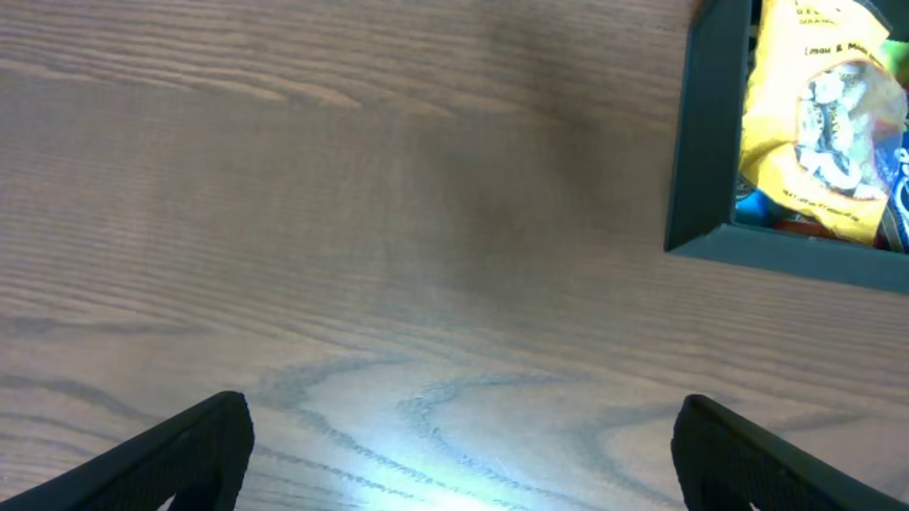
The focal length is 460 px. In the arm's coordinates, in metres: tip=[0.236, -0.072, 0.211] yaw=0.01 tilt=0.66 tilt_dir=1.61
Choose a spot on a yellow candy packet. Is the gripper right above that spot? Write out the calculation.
Yellow candy packet: at (825, 100)
Where the gripper would land: (460, 373)
Error right in the image ~ 0.208 m
Error up in the image ~ 0.158 m
Image right, in the arm's axes = (cos(yaw), sin(yaw)) = (cos(0.01), sin(0.01)) = (1.000, 0.010)
Image up, in the arm's axes = (-sin(yaw), cos(yaw)) = (-0.010, 1.000)
Move = error right * image right + error up * image up = 0.208 * (1.000, 0.010) + 0.158 * (-0.010, 1.000) = (0.206, 0.160) m
Goal = tip + move = (0.236, -0.072) + (0.206, 0.160) = (0.442, 0.088) m
Distance to move = sqrt(0.206**2 + 0.160**2) = 0.261 m
Lined up (within 0.02 m)? 0.261 >= 0.02, so no
